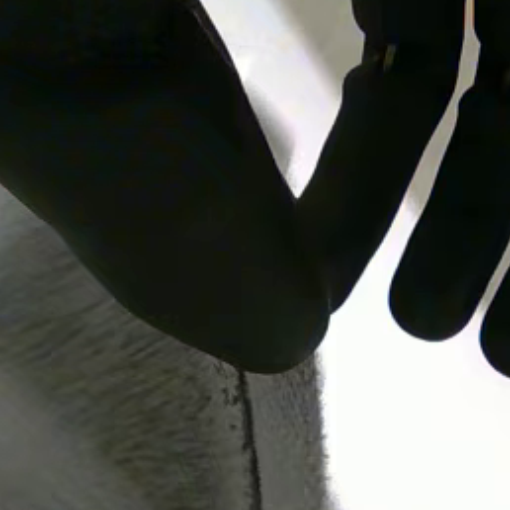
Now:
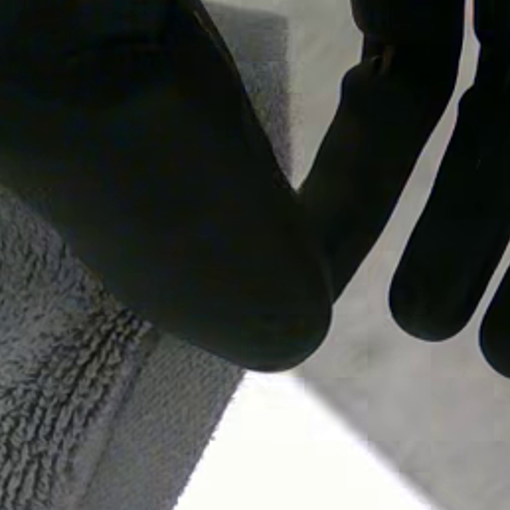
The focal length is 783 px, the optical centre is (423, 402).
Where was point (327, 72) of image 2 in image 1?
out of view
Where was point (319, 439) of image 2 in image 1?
out of view
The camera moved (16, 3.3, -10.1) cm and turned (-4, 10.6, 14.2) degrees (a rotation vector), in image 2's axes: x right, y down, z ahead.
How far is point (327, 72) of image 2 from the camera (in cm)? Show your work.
In image 1: out of view, so can't triangulate
Depth ≈ 69.5 cm
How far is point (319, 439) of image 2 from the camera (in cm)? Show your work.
In image 1: out of view, so can't triangulate
Depth ≈ 68.0 cm
